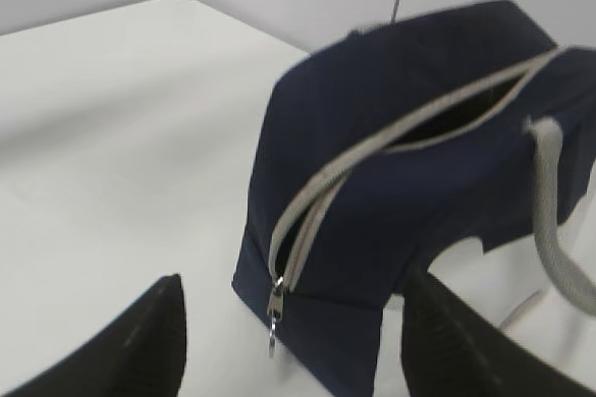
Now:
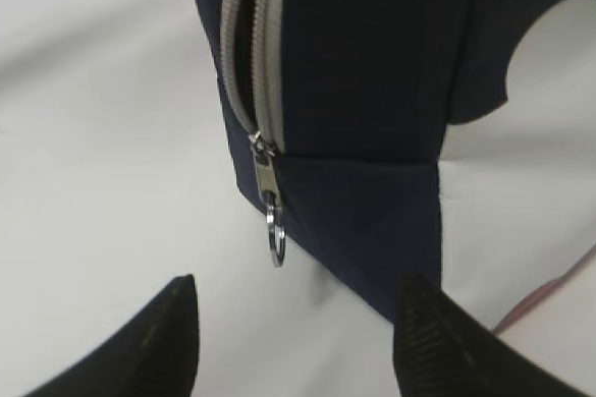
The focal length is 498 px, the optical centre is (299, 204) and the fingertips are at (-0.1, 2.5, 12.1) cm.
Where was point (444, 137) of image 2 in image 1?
[389, 298]
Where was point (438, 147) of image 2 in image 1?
[385, 302]
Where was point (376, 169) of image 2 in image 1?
[346, 309]
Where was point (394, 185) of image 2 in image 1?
[355, 319]
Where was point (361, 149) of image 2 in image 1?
[339, 298]
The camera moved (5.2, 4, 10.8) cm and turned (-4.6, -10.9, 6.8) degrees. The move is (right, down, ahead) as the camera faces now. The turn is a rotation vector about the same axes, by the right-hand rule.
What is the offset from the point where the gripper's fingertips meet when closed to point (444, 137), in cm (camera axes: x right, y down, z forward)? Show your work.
In image 1: (389, 298)
Lens distortion: small
With the camera's turn undone = (389, 298) rotated by (4.6, 10.9, -6.8) degrees = (499, 244)
Disparity in y = 244 - 137 = 107 px
Pixels from centre = 244 - 204 = 40 px
Depth = (focal length * move down - pixels from centre * move ahead) / disparity = (498 * 4 - 40 * 10.8) / 107 = (1992 - 432) / 107 = 1560 / 107 = 14.6 cm
Right of the camera = (x - centre x) * depth / focal length = (444 - 299) * 14.6 / 498 = 4.3 cm
Down from the camera = (y - centre y) * depth / focal length = (137 - 204) * 14.6 / 498 = -2.0 cm
From the fingertips = (right, down, depth) - fingertips = (4.3, -2.0, 14.6) - (-0.1, 2.5, 12.1) = (4.4, -4.5, 2.5) cm
Between the fingers? no
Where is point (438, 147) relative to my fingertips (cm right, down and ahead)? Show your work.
In image 1: (385, 302)
Lens distortion: small
With the camera's turn undone = (385, 302) rotated by (4.6, 10.9, -6.8) degrees = (495, 248)
Disparity in y = 248 - 147 = 101 px
Pixels from centre = 248 - 204 = 44 px
Depth = (focal length * move down - pixels from centre * move ahead) / disparity = (498 * 4 - 44 * 10.8) / 101 = (1992 - 475.2) / 101 = 1516.8 / 101 = 15.0 cm
Right of the camera = (x - centre x) * depth / focal length = (438 - 299) * 15.0 / 498 = 4.2 cm
Down from the camera = (y - centre y) * depth / focal length = (147 - 204) * 15.0 / 498 = -1.7 cm
From the fingertips = (right, down, depth) - fingertips = (4.2, -1.7, 15.0) - (-0.1, 2.5, 12.1) = (4.3, -4.2, 2.9) cm
Between the fingers? no
